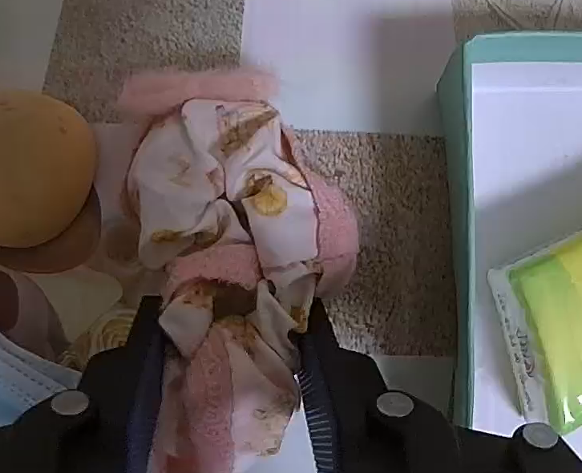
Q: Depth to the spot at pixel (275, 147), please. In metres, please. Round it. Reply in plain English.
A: The spot at pixel (275, 147) has a depth from the camera of 0.12 metres.
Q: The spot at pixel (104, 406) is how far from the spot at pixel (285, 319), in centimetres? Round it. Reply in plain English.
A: The segment joining the spot at pixel (285, 319) and the spot at pixel (104, 406) has a length of 4 centimetres.
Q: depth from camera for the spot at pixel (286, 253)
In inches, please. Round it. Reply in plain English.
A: From where the picture was taken, the spot at pixel (286, 253) is about 4 inches away.
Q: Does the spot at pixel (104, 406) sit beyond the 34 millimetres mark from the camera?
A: yes
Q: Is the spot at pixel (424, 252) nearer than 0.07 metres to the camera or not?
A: no
